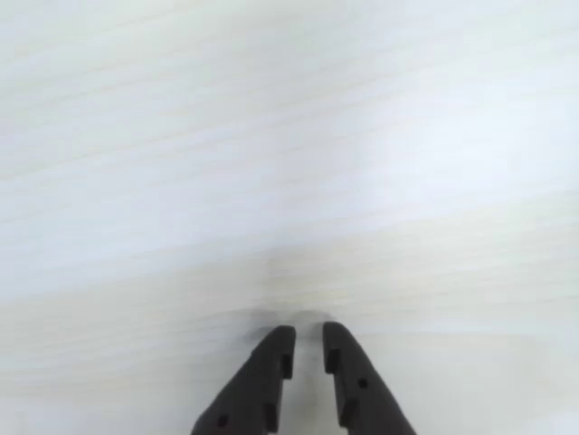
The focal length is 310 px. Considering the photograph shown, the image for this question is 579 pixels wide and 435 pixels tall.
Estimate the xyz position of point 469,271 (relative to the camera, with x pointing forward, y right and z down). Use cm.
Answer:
(11.5, 7.5, 1.2)

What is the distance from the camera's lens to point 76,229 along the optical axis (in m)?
0.139

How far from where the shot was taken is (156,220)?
5.27 inches

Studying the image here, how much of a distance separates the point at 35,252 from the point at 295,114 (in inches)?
5.06

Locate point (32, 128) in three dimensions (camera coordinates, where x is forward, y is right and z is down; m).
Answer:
(0.141, -0.104, -0.049)

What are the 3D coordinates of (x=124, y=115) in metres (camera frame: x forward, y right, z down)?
(0.132, -0.059, -0.051)

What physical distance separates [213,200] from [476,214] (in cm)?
10.0

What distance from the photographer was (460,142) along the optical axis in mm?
114

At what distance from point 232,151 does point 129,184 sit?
0.155 feet

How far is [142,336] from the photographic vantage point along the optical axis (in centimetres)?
13.4

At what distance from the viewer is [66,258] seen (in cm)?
13.9

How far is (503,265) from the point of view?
0.372 feet

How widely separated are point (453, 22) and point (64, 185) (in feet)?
0.554

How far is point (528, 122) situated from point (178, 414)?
176 millimetres

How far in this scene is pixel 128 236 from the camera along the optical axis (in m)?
0.134

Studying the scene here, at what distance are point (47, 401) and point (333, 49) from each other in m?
0.193

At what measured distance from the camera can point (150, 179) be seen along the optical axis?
134 mm

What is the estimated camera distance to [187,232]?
0.132 m
